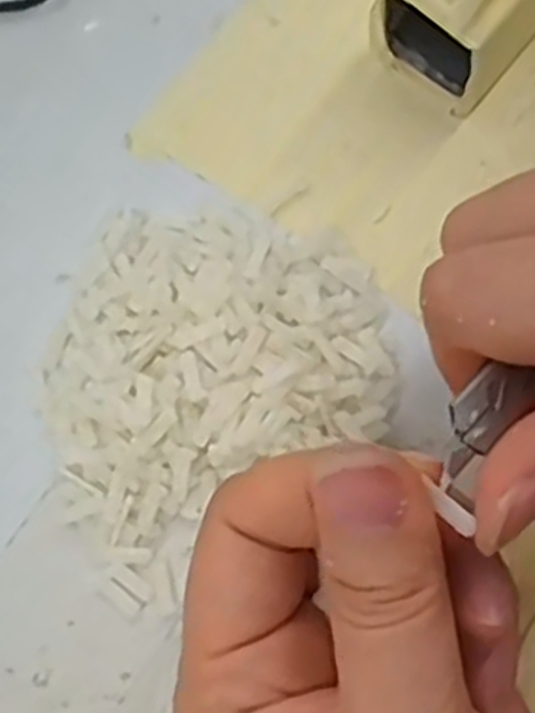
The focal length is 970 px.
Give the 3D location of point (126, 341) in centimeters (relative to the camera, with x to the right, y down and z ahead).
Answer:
(-3.5, -0.4, 24.6)

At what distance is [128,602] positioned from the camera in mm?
236

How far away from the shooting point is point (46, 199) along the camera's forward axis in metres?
0.269

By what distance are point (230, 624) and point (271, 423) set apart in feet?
0.213

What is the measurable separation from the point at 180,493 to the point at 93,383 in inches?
1.38

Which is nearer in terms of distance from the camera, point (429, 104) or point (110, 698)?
point (110, 698)

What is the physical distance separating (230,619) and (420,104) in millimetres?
154

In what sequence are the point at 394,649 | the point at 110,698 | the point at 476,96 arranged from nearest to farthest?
the point at 394,649 < the point at 110,698 < the point at 476,96

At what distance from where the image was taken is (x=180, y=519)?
0.237 m

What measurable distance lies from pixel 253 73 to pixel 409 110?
0.045 meters

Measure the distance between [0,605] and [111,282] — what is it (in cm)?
8.5

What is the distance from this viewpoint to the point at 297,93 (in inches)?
10.67

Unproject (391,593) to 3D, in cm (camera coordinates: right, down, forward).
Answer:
(2.0, 3.8, 15.4)

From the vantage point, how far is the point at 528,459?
0.507 ft

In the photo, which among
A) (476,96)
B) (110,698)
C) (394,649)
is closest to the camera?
(394,649)

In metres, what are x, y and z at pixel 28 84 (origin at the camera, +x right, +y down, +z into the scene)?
(-0.066, -0.075, 0.278)

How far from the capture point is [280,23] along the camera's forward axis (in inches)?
10.95

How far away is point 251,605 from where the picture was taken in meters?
0.175

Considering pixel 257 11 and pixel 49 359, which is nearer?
pixel 49 359

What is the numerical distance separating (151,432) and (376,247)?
7.7cm

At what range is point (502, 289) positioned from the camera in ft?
0.531

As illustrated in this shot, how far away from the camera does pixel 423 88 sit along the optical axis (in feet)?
0.868
